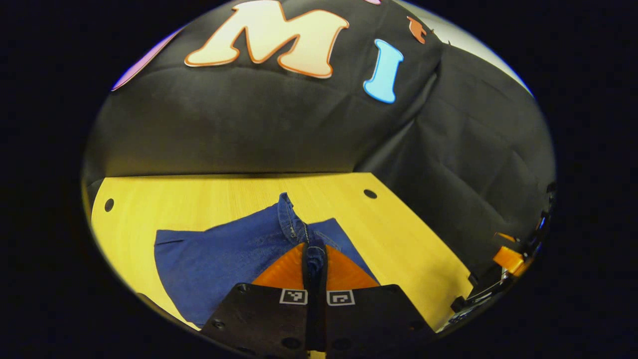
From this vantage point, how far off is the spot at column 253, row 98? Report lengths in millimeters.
275 mm
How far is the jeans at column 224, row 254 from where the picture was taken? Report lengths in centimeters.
19.7 cm
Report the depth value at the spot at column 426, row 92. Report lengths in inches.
17.5 in
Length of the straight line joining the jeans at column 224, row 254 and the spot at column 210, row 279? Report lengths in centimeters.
5.8 cm
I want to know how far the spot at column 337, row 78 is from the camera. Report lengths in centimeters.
31.3 cm
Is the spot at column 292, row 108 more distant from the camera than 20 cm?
yes
